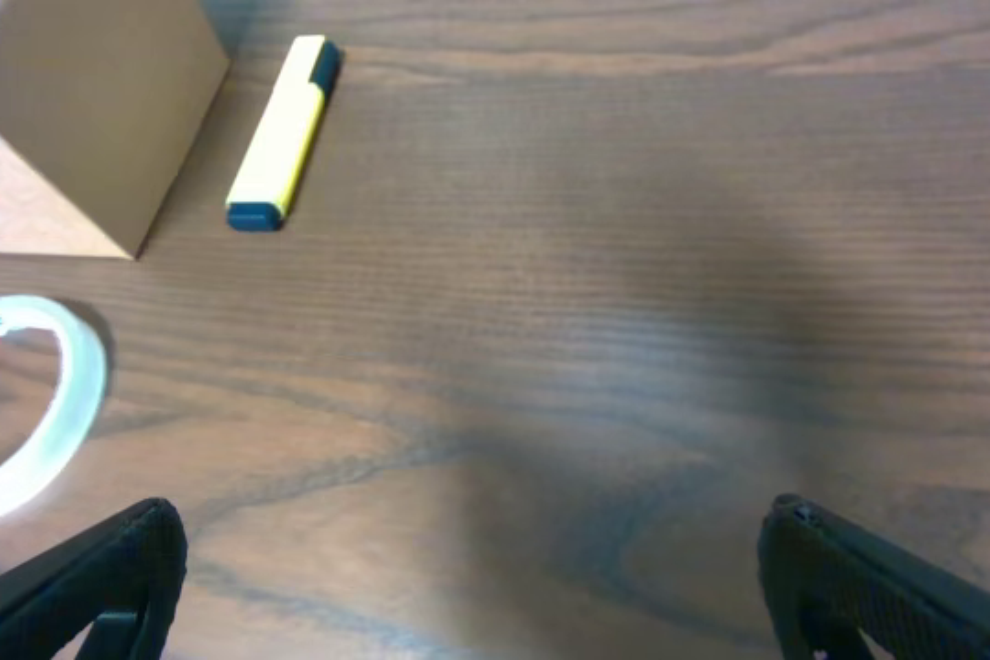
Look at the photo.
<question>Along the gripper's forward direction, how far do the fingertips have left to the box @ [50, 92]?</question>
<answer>About 15 cm.</answer>
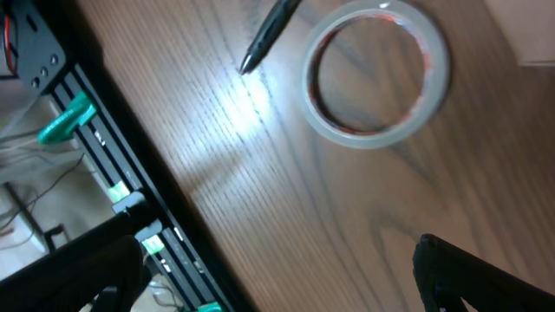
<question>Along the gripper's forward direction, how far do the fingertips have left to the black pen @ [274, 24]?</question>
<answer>About 14 cm.</answer>
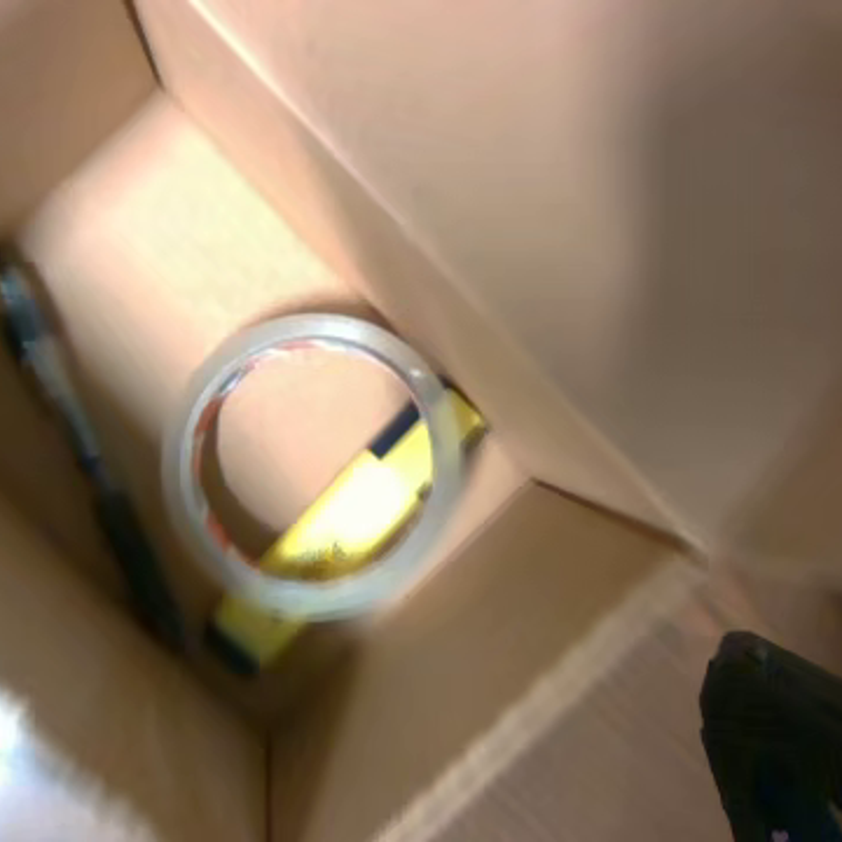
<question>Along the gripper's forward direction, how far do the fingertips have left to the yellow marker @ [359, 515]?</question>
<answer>About 14 cm.</answer>
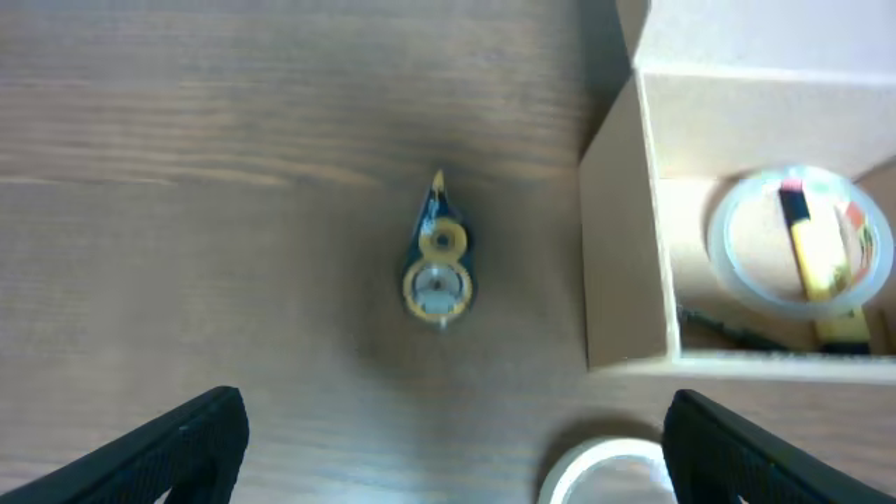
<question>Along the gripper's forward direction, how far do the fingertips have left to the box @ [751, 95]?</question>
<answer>About 17 cm.</answer>
